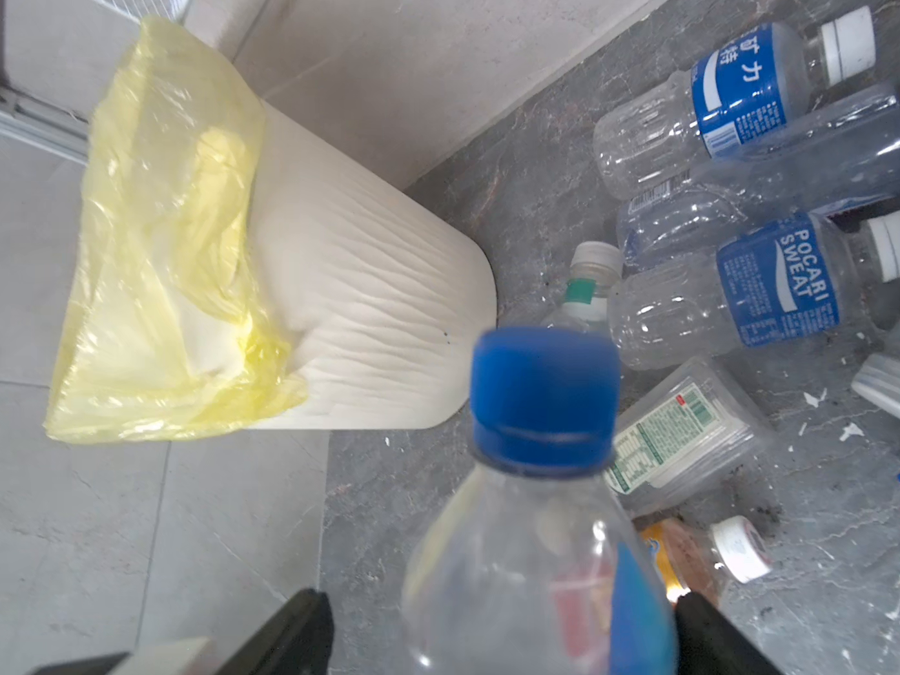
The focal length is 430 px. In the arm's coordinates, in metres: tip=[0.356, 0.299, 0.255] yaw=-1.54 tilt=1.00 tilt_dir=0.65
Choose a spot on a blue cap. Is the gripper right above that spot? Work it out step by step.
Blue cap: pixel (546, 376)
Where the gripper would land: (495, 609)
Gap right in the image ≈ 0.029 m
Gap up in the image ≈ 0.040 m
Image right, in the arm's axes = (cos(yaw), sin(yaw)) = (cos(-1.54), sin(-1.54)) = (0.031, -1.000)
Image up, in the arm's axes = (-sin(yaw), cos(yaw)) = (1.000, 0.031)
Move = gap right * image right + gap up * image up = 0.029 * (0.031, -1.000) + 0.040 * (1.000, 0.031) = (0.041, -0.028) m
Target = tip + move = (0.356, 0.299) + (0.041, -0.028) = (0.397, 0.271) m
Length of the move = sqrt(0.041^2 + (-0.028)^2) = 0.050 m
Lined up (within 0.02 m)? 0.050 >= 0.02, so no
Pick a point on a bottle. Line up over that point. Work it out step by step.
Bottle: pixel (748, 88)
Where the gripper would land: (495, 609)
Gap right in the image ≈ 0.048 m
Gap up in the image ≈ 0.240 m
Image right, in the arm's axes = (cos(yaw), sin(yaw)) = (cos(-1.54), sin(-1.54)) = (0.031, -1.000)
Image up, in the arm's axes = (-sin(yaw), cos(yaw)) = (1.000, 0.031)
Move = gap right * image right + gap up * image up = 0.048 * (0.031, -1.000) + 0.240 * (1.000, 0.031) = (0.241, -0.041) m
Target = tip + move = (0.356, 0.299) + (0.241, -0.041) = (0.597, 0.258) m
Length of the move = sqrt(0.241^2 + (-0.041)^2) = 0.244 m
Already lined up (within 0.02 m)? 0.244 >= 0.02, so no
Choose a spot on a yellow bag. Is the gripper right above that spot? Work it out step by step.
Yellow bag: pixel (172, 354)
Where the gripper would land: (495, 609)
Gap right in the image ≈ -0.226 m
Gap up in the image ≈ 0.098 m
Image right, in the arm's axes = (cos(yaw), sin(yaw)) = (cos(-1.54), sin(-1.54)) = (0.031, -1.000)
Image up, in the arm's axes = (-sin(yaw), cos(yaw)) = (1.000, 0.031)
Move = gap right * image right + gap up * image up = -0.226 * (0.031, -1.000) + 0.098 * (1.000, 0.031) = (0.091, 0.229) m
Target = tip + move = (0.356, 0.299) + (0.091, 0.229) = (0.447, 0.528) m
Length of the move = sqrt(0.091^2 + 0.229^2) = 0.246 m
Lined up (within 0.02 m)? 0.246 >= 0.02, so no
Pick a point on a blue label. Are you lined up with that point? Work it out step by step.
Blue label: pixel (774, 269)
Where the gripper would land: (495, 609)
Gap right in the image ≈ 0.043 m
Gap up in the image ≈ 0.130 m
Image right, in the arm's axes = (cos(yaw), sin(yaw)) = (cos(-1.54), sin(-1.54)) = (0.031, -1.000)
Image up, in the arm's axes = (-sin(yaw), cos(yaw)) = (1.000, 0.031)
Move = gap right * image right + gap up * image up = 0.043 * (0.031, -1.000) + 0.130 * (1.000, 0.031) = (0.131, -0.039) m
Target = tip + move = (0.356, 0.299) + (0.131, -0.039) = (0.487, 0.260) m
Length of the move = sqrt(0.131^2 + (-0.039)^2) = 0.137 m
Lined up (within 0.02 m)? 0.137 >= 0.02, so no
